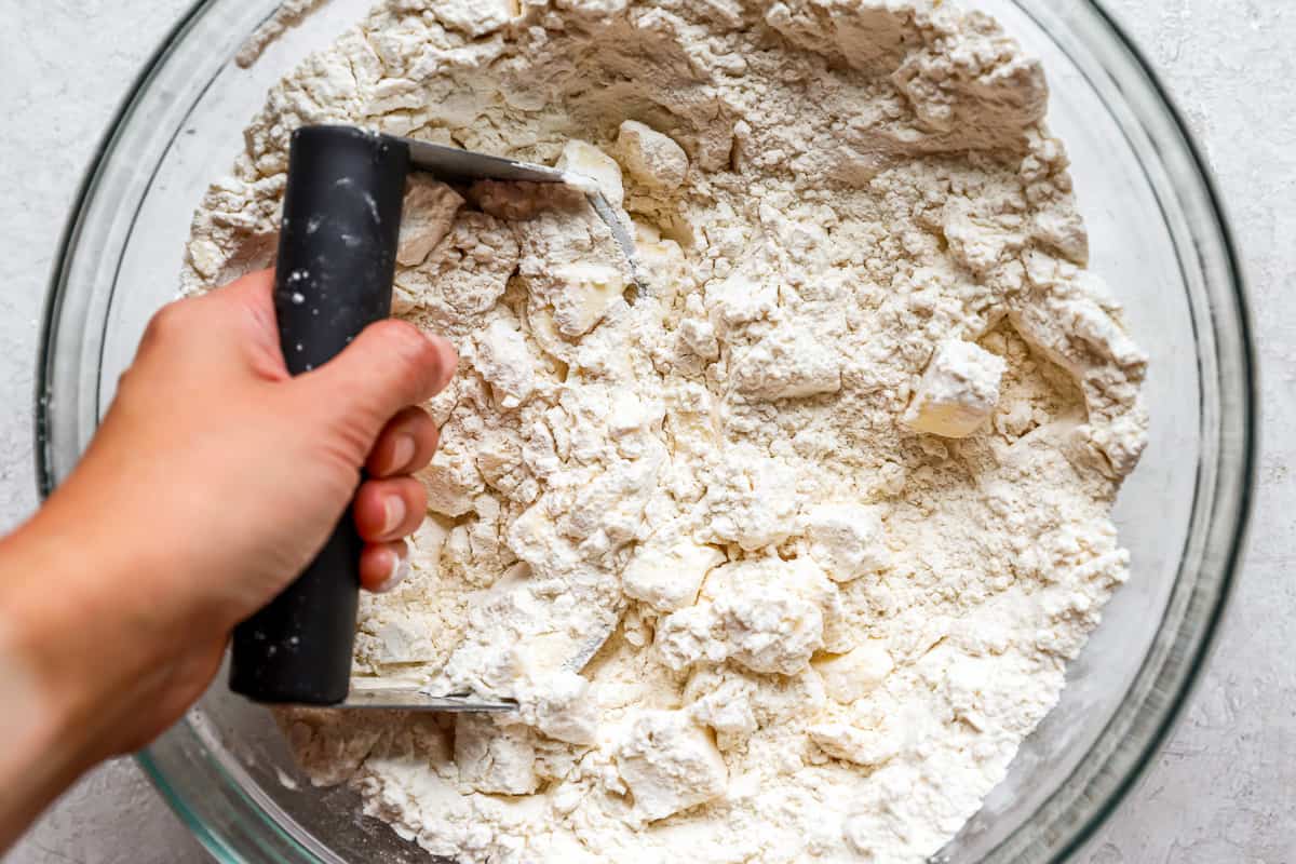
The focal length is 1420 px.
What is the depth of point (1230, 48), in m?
0.323
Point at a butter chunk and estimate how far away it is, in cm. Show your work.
Pixel: (670, 765)
Edge pixels: (630, 726), (711, 799)
Size in the image = √((711 − 630)² + (799 − 726)²) = 109 px
Real size ≈ 2.3 cm
Depth = focal length × real size / size in the image = 1420 × 2.3 / 109 = 30.0 cm
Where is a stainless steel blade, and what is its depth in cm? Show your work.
Pixel: (520, 173)
Edge pixels: (397, 138), (634, 240)
Size in the image = √((634 − 397)² + (240 − 138)²) = 258 px
Real size ≈ 5.4 cm
Depth = focal length × real size / size in the image = 1420 × 5.4 / 258 = 29.7 cm
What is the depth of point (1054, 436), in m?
0.304
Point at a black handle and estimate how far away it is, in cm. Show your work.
Pixel: (311, 336)
Edge pixels: (296, 701), (350, 130)
Size in the image = √((350 − 296)² + (701 − 130)²) = 574 px
Real size ≈ 10.6 cm
Depth = focal length × real size / size in the image = 1420 × 10.6 / 574 = 26.2 cm
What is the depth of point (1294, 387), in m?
0.321
